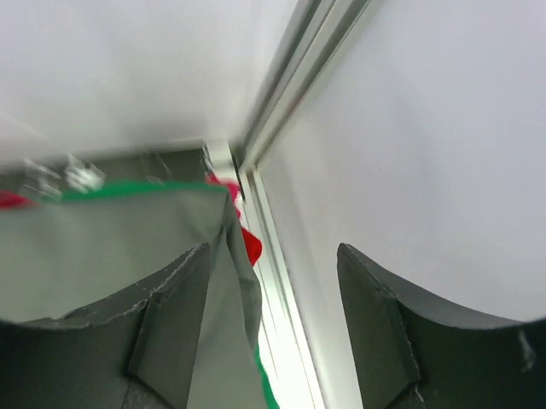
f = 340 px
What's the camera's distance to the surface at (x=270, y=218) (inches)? 15.3 in
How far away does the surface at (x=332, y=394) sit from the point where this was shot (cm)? 33.9 cm
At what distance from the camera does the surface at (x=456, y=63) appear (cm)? 14.1 cm
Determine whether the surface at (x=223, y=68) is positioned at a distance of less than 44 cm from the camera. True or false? True
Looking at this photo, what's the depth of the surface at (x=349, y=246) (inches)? 5.5 in
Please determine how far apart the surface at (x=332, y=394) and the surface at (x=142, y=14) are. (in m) 0.360 m
